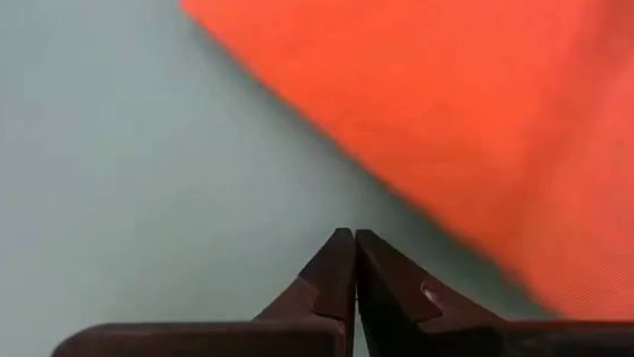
From where the picture was taken, pixel (430, 173) is about 125 mm away.
From the viewpoint of this photo, pixel (492, 38) is 127 mm away.
The distance from the camera to pixel (397, 105) is 125 mm.
The actual distance between pixel (123, 85) and pixel (492, 38) is close to 135 mm.
distance from pixel (430, 173) to pixel (199, 12) is roughly 97 mm
